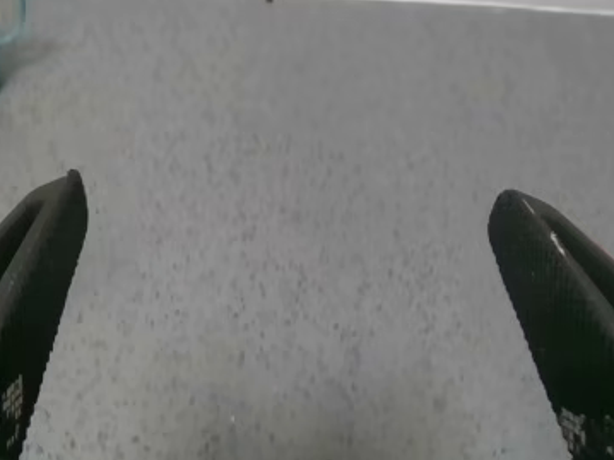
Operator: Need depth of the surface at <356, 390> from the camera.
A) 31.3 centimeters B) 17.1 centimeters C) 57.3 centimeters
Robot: A)
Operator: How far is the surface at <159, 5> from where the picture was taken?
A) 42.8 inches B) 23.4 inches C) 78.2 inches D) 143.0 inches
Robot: B)
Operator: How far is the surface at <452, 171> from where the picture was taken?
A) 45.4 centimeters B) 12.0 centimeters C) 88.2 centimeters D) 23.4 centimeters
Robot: A)
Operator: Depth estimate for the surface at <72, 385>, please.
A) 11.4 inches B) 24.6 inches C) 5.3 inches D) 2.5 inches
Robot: A)
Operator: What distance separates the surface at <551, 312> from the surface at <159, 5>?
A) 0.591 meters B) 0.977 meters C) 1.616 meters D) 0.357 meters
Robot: A)
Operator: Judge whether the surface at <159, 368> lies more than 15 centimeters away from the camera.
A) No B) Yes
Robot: B)
